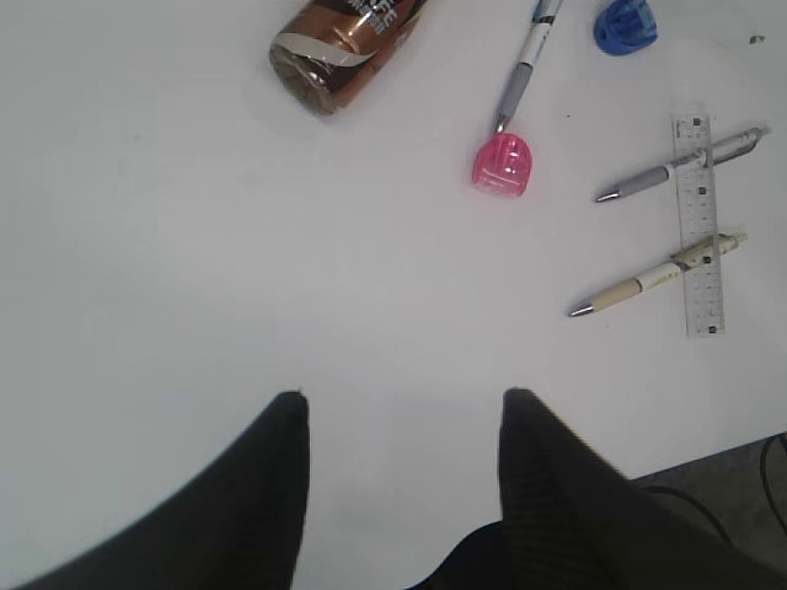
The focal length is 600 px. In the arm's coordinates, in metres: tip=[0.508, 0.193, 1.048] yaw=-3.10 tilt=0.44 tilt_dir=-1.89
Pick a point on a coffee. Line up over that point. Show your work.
Coffee: at (346, 51)
Where the gripper would land: (329, 340)
Offset right in the picture ≈ 0.005 m
Offset up in the picture ≈ 0.172 m
Picture right, in the arm's axes = (cos(yaw), sin(yaw)) = (cos(-3.10), sin(-3.10)) = (-0.999, -0.042)
Picture up, in the arm's axes = (-sin(yaw), cos(yaw)) = (0.042, -0.999)
Move = offset right × picture right + offset up × picture up = 0.005 × (-0.999, -0.042) + 0.172 × (0.042, -0.999) = (0.002, -0.172) m
Target = tip + move = (0.508, 0.193) + (0.002, -0.172) = (0.510, 0.021) m
Length of the move = √(0.002² + (-0.172)²) = 0.172 m
Lined up before the move (within 0.02 m)? 0.172 ≥ 0.02, so no
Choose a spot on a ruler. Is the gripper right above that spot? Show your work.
Ruler: at (700, 235)
Where the gripper would land: (329, 340)
Offset right in the picture ≈ 0.268 m
Offset up in the picture ≈ 0.077 m
Picture right, in the arm's axes = (cos(yaw), sin(yaw)) = (cos(-3.10), sin(-3.10)) = (-0.999, -0.042)
Picture up, in the arm's axes = (-sin(yaw), cos(yaw)) = (0.042, -0.999)
Move = offset right × picture right + offset up × picture up = 0.268 × (-0.999, -0.042) + 0.077 × (0.042, -0.999) = (-0.264, -0.088) m
Target = tip + move = (0.508, 0.193) + (-0.264, -0.088) = (0.244, 0.105) m
Length of the move = √((-0.264)² + (-0.088)²) = 0.278 m
Lined up (within 0.02 m)? 0.278 ≥ 0.02, so no
